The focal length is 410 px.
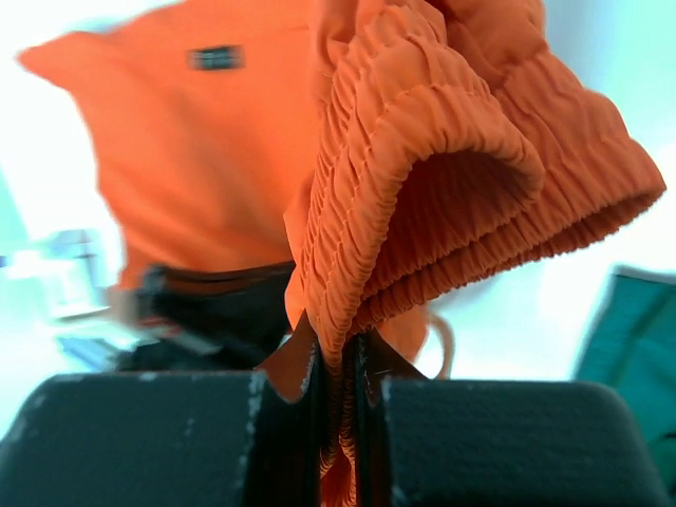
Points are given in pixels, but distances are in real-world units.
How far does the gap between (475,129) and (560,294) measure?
0.194 m

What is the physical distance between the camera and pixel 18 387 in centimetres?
70.6

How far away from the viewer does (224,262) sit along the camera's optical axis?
0.348 m

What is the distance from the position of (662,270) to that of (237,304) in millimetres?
252

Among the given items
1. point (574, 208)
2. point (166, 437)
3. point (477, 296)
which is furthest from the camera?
point (477, 296)

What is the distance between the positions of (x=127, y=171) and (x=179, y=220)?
68 millimetres

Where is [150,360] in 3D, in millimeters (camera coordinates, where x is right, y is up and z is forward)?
(-134, -70, 285)

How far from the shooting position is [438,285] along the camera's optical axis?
13.5cm

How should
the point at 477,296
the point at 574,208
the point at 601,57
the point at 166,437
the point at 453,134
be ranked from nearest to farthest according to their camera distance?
the point at 166,437, the point at 453,134, the point at 574,208, the point at 601,57, the point at 477,296

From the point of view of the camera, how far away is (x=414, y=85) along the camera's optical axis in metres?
0.083

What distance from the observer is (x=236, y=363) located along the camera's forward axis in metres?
0.284

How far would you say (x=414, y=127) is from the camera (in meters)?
0.079

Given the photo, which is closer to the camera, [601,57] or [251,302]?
[601,57]

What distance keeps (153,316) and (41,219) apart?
44.9 centimetres

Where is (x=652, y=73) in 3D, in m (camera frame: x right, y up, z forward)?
(0.141, 0.086, 0.180)

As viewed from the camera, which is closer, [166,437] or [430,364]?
[166,437]

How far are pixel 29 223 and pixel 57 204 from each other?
0.120 metres

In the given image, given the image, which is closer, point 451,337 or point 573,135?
point 573,135

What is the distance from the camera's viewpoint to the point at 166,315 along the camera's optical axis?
0.261 m

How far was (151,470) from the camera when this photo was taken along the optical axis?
0.032 metres

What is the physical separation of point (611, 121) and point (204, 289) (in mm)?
242

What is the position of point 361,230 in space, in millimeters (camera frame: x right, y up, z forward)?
(4, 7, 90)

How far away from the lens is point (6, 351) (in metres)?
0.681
